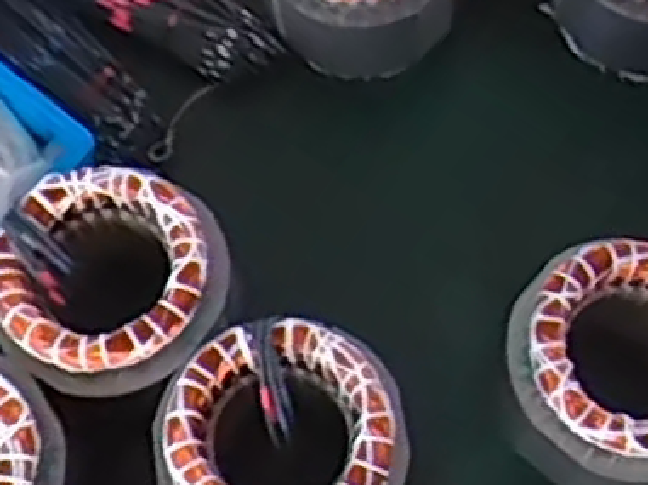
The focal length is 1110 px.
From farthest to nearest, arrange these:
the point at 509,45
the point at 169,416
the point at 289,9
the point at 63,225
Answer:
the point at 509,45
the point at 289,9
the point at 63,225
the point at 169,416

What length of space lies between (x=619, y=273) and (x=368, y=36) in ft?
0.84

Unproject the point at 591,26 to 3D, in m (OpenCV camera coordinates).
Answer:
(0.201, -0.162, 0.825)

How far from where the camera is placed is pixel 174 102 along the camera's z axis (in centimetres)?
92.1

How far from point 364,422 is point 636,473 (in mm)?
174

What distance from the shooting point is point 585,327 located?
0.83 meters

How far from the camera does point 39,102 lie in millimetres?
801

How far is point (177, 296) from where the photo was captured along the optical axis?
682 millimetres

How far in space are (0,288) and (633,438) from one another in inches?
15.31

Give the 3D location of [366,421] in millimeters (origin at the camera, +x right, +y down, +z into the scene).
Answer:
(25, 103, 652)

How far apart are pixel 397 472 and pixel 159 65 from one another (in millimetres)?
417

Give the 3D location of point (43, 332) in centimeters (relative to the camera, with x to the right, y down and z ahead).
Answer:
(-16.8, 5.4, 67.9)

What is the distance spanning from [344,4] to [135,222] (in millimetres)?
215

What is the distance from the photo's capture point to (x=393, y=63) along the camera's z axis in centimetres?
85.7

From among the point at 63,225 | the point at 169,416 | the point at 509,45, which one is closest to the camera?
the point at 169,416

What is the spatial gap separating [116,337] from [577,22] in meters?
0.42

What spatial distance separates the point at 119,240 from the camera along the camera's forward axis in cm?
74.6

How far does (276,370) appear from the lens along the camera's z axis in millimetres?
675

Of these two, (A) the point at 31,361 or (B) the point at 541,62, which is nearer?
(A) the point at 31,361

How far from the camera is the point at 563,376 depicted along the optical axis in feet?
2.17

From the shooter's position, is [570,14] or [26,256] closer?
[26,256]

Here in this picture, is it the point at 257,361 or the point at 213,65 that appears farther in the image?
the point at 213,65

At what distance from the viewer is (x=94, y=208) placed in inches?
28.85
